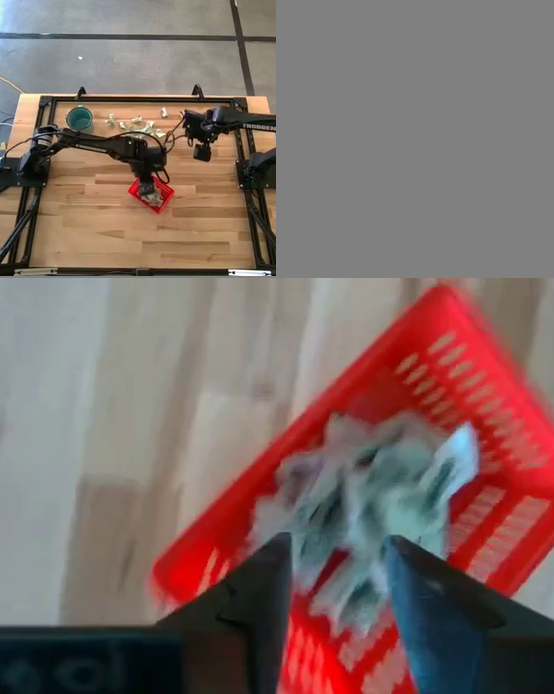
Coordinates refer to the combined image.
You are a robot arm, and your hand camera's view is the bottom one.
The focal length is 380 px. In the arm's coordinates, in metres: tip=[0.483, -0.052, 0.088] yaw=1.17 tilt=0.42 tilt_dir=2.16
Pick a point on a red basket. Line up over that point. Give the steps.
Red basket: pixel (522, 451)
Where the gripper would land: (308, 535)
Gap right in the image: about 0.103 m
Gap up in the image: about 0.036 m
Image right, in the arm's axes = (cos(yaw), sin(yaw)) = (cos(1.17), sin(1.17)) = (0.390, 0.921)
Image up, in the arm's axes = (-sin(yaw), cos(yaw)) = (-0.921, 0.390)
Move = gap right * image right + gap up * image up = 0.103 * (0.390, 0.921) + 0.036 * (-0.921, 0.390) = (0.007, 0.109) m
New position = tip + move = (0.483, -0.052) + (0.007, 0.109) = (0.490, 0.057) m
Distance to move = sqrt(0.007^2 + 0.109^2) = 0.109 m
Lined up already (within 0.02 m)? 0.109 >= 0.02, so no
